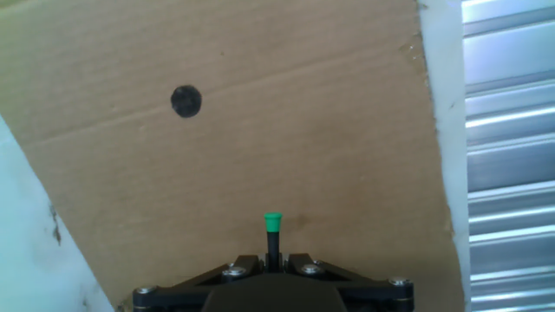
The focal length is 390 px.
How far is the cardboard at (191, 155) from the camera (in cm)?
28.3
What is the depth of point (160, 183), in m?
0.292
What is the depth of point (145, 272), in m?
0.328
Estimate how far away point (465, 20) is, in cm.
24.4
